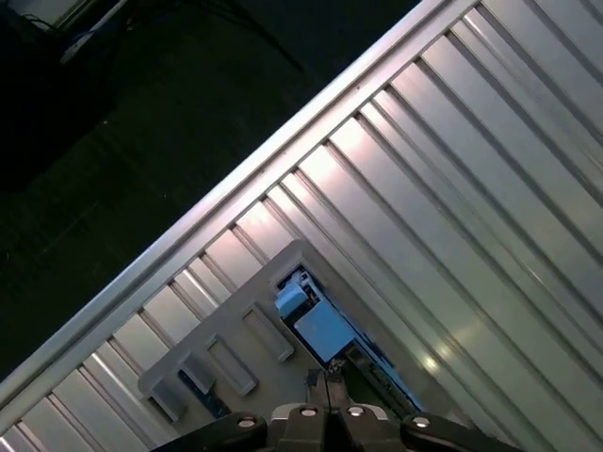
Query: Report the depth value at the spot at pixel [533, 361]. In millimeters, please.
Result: 354 millimeters
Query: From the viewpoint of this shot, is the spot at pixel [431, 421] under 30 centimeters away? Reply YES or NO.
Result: YES
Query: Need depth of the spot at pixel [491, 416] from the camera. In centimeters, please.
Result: 35.4 centimeters
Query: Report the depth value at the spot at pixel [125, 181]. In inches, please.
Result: 45.3 inches
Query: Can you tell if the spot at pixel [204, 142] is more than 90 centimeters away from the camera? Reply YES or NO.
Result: YES
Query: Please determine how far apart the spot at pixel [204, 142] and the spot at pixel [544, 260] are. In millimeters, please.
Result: 1002 millimeters
